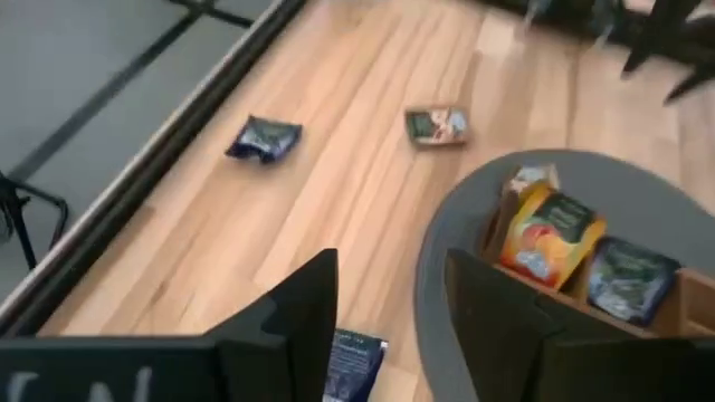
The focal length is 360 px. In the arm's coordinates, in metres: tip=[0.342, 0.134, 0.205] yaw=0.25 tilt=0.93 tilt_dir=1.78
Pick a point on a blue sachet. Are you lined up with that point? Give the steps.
Blue sachet: pixel (355, 363)
Where the gripper would land if lowered vertically: (358, 369)
Error right in the picture: about -0.003 m
Error up in the picture: about 0.005 m
Picture right, in the arm's axes = (cos(yaw), sin(yaw)) = (cos(0.25), sin(0.25)) = (0.969, 0.247)
Picture up, in the arm's axes = (-sin(yaw), cos(yaw)) = (-0.247, 0.969)
Move = error right * picture right + error up * picture up = -0.003 * (0.969, 0.247) + 0.005 * (-0.247, 0.969) = (-0.004, 0.004) m
Goal = tip + move = (0.342, 0.134) + (-0.004, 0.004) = (0.338, 0.138) m
Length of the move = sqrt((-0.004)^2 + 0.004^2) = 0.006 m
Lined up (within 0.02 m)? 0.006 < 0.02, so yes
